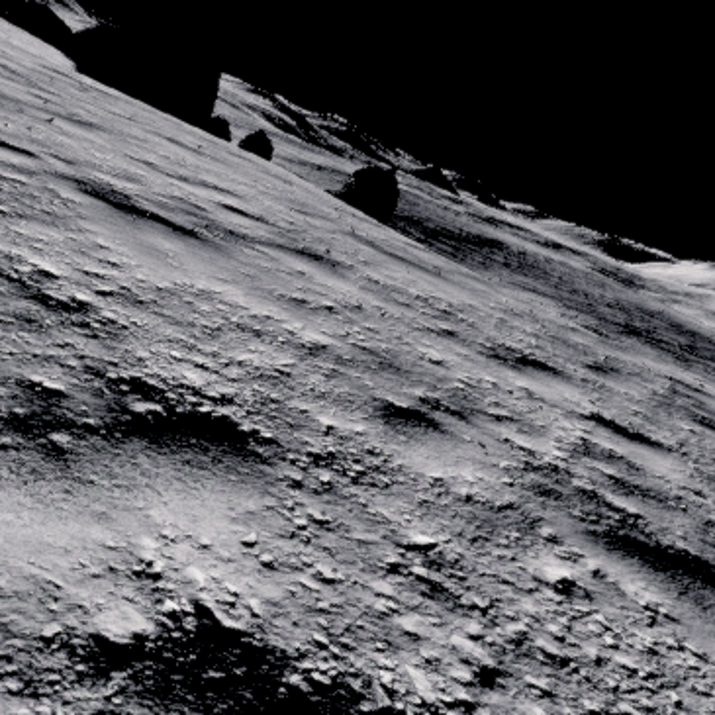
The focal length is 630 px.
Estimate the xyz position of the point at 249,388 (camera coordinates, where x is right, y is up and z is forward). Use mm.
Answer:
(-478, -140, 2685)

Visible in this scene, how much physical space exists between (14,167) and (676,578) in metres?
4.79

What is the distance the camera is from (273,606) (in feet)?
5.13

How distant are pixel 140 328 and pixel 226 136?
17889 millimetres

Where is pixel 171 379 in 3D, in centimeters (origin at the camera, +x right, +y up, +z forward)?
(-76, -9, 245)

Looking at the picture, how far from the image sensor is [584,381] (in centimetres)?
592

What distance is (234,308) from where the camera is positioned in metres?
3.58

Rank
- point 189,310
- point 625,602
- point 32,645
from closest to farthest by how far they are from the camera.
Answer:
1. point 32,645
2. point 625,602
3. point 189,310

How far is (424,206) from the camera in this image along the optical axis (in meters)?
77.5

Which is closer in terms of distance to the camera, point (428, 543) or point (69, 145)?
point (428, 543)

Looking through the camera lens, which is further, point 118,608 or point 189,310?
point 189,310

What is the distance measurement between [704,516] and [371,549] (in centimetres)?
259

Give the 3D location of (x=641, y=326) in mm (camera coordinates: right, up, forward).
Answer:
(24790, 2577, 61227)

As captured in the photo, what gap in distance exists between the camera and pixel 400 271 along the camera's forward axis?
24.1 feet

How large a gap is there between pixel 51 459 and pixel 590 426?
378 centimetres

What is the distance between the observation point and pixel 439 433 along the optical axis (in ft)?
10.4

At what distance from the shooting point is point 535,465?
11.0ft

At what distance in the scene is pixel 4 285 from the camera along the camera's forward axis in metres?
2.55

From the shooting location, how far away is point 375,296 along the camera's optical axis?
216 inches

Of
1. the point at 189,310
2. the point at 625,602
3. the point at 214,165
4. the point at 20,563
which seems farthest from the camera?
the point at 214,165

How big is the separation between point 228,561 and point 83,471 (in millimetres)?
495

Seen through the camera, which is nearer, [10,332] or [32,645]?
[32,645]

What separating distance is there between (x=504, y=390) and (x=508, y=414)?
497 mm
